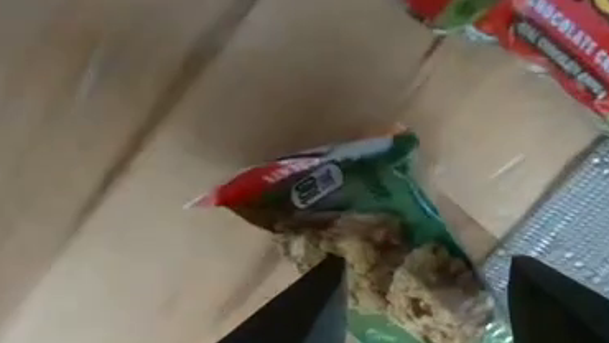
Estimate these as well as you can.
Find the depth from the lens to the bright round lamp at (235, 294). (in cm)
No bright round lamp in view, so I can't say.
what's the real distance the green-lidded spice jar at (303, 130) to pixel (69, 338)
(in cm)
I don't see a green-lidded spice jar.
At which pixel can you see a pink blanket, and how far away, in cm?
I can't find the pink blanket in this picture.
